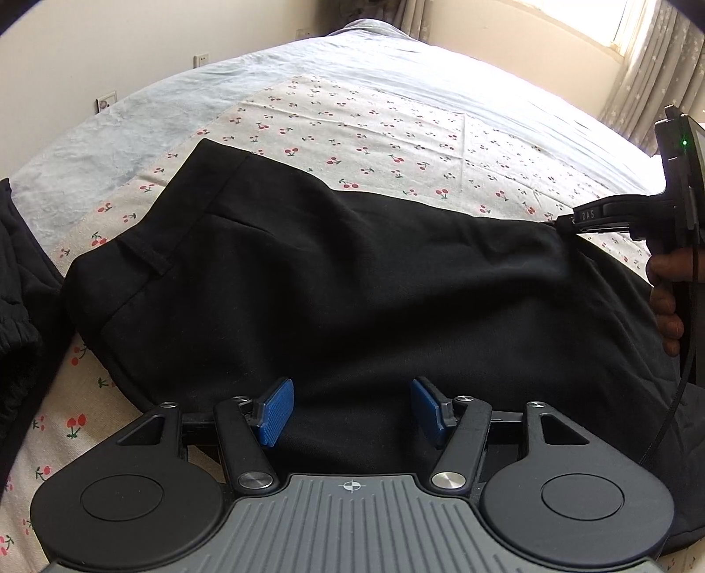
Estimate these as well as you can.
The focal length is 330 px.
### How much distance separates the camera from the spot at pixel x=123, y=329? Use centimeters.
roughly 14.2cm

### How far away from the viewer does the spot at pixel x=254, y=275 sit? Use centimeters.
roughly 18.1cm

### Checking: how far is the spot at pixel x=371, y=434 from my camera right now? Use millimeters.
roughly 153mm

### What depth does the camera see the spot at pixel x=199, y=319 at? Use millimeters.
roughly 162mm

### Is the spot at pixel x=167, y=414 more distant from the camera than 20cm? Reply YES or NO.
NO

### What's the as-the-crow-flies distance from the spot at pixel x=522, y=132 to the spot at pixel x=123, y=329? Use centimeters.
roughly 64.2cm

